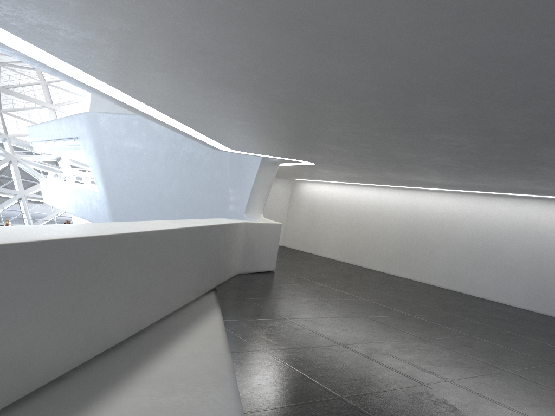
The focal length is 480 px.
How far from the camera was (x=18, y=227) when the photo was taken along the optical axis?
18.8ft

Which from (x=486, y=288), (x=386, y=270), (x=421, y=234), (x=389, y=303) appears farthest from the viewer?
(x=386, y=270)

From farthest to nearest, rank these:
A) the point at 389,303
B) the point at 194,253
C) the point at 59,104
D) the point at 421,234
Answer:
the point at 59,104 > the point at 421,234 > the point at 389,303 > the point at 194,253

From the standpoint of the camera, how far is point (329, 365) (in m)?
7.50

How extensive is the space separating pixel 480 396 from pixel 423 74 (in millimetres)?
4951

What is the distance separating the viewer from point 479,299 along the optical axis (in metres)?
17.4

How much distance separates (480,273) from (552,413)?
11.7m

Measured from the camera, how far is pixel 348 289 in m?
15.3

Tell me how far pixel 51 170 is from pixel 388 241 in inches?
1587

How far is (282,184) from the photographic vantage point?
89.5ft

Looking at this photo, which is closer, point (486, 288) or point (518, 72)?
point (518, 72)

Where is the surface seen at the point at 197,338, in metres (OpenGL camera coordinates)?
(-1.38, -2.24, -8.27)

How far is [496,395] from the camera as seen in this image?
7.26 meters

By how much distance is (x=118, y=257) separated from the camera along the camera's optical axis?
22.3 ft

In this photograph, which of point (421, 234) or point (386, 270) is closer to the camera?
point (421, 234)

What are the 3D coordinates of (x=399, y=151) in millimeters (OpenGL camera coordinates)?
(2736, 1256, -10759)

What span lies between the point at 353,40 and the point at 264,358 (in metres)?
5.06

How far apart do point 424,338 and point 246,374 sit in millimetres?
5094

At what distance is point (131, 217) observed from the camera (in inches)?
923

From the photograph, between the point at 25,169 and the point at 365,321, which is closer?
the point at 365,321

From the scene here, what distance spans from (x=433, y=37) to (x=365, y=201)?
63.4 ft

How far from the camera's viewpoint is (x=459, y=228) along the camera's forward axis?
61.8 ft

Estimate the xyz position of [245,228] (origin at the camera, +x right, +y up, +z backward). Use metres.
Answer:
(-1.00, -0.64, -15.20)
